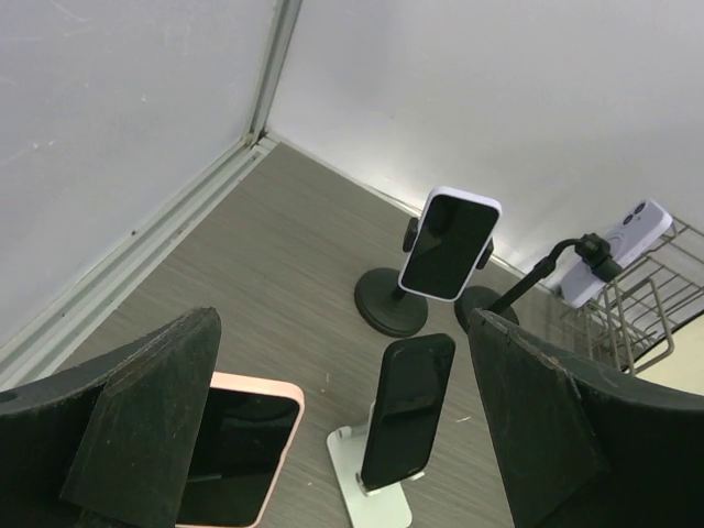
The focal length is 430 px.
**What's the depth to the pink phone at (237, 451) in inches? Digits only.**
11.2

**Looking at this photo, what's the depth of the black phone at (409, 409) in inches? Digits only.**
14.9

**Does the point at (274, 471) appear closer to the camera than the point at (475, 355) in this picture?**
nope

**Which is farther out, the point at (453, 238) or the point at (492, 102)?**
point at (492, 102)

**What depth would a depth sensor at the camera report for the point at (551, 168) in inches? Digits only.**
26.8

**How far does the point at (645, 185) lie from the point of view of this shot in inches? Digits only.**
25.6

**Where along the depth axis is the point at (668, 260), counting from the camera in inches? Digits only.**
28.1

**Not the pixel distance, the real one: how far is the black phone at (409, 409) from the pink phone at (237, 451) in inches? Digits only.**
6.2

